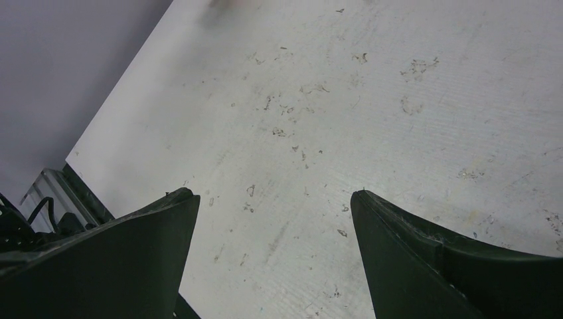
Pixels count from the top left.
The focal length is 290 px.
**Question:** camera to the point at (319, 106) distance pls
In cm, please.
**Answer:** about 34.7 cm

**Question:** If you measured straight from the point at (436, 193) to the point at (336, 221) with a ruler, what would you get? In cm, please.
**Answer:** about 9.3 cm

**Question:** How far off is the point at (336, 221) from whoever took this picture? In cm, please.
**Answer:** about 28.3 cm

**Question:** distance camera the point at (436, 193)
In cm, please.
**Answer:** about 25.1 cm

**Question:** distance from camera to the point at (285, 174)? In cm, please.
**Answer:** about 33.2 cm

